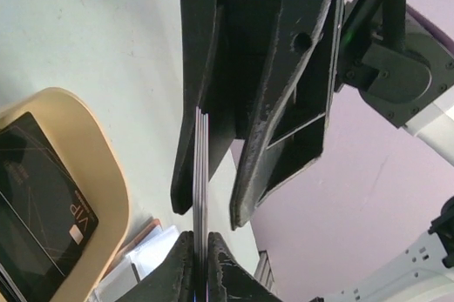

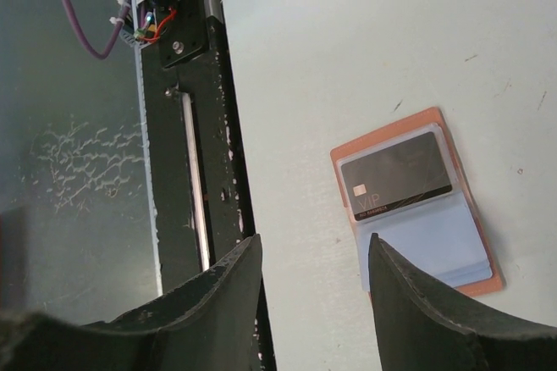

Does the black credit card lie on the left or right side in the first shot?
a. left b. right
a. left
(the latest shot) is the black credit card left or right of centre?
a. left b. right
b. right
